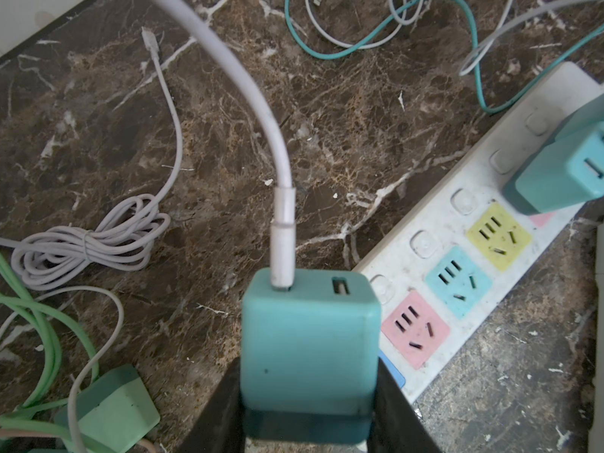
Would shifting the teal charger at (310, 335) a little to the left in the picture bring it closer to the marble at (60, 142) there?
Yes.
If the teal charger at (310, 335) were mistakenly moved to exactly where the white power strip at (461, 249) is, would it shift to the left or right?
Right.
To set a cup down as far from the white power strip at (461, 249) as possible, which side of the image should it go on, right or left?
Left.
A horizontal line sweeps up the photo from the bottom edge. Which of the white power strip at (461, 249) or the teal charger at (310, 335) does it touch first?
The teal charger.
